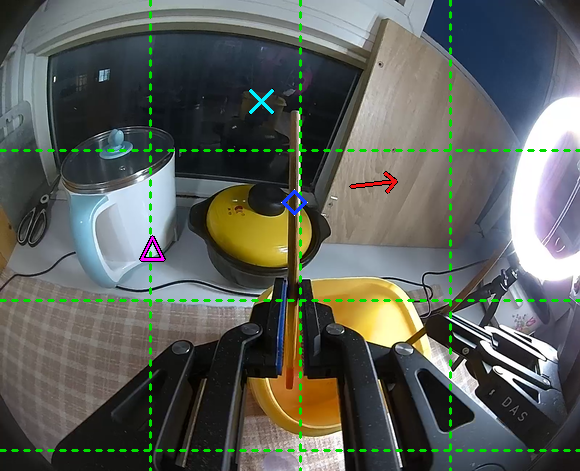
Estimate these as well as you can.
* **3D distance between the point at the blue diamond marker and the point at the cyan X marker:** 32.3 cm
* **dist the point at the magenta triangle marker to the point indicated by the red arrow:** 41.3 cm
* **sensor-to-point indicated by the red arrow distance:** 37.3 cm
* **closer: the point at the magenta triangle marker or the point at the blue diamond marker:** The point at the blue diamond marker
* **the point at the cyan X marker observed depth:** 34.4 cm
